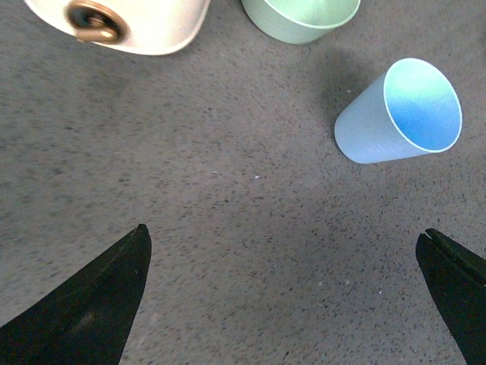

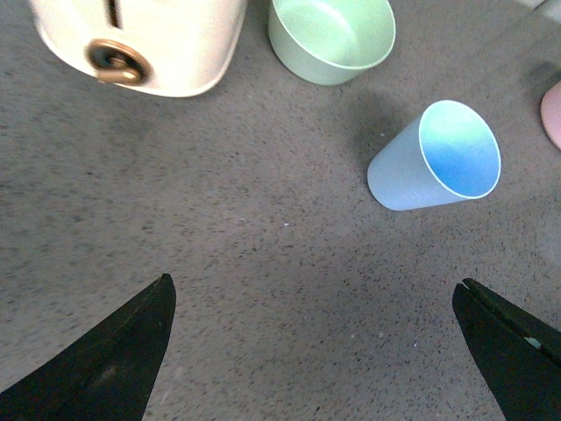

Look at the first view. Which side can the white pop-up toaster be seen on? Left
